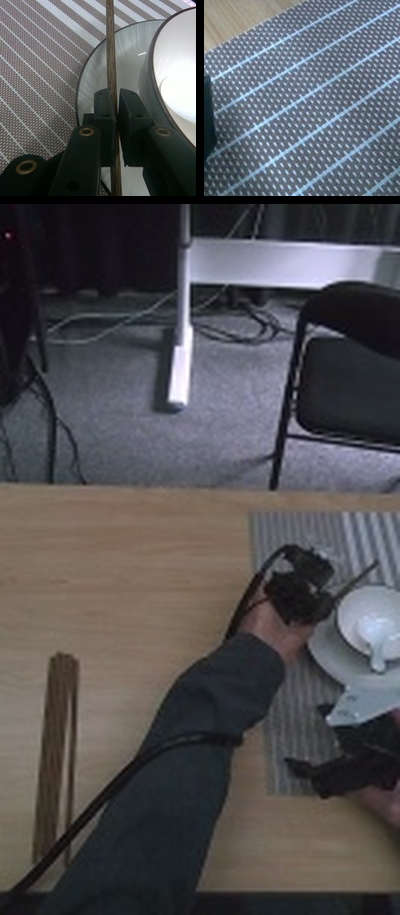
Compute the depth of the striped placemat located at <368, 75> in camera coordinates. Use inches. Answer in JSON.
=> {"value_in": 4.4}
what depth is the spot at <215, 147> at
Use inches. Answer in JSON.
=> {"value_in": 3.9}
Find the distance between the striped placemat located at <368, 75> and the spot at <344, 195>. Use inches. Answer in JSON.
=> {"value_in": 1.7}
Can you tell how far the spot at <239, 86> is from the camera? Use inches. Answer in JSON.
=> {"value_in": 4.4}
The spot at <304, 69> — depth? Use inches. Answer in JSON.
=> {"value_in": 4.5}
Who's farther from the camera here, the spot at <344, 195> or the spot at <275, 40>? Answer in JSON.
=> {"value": "spot at <275, 40>"}
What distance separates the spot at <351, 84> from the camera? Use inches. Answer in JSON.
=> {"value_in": 4.3}
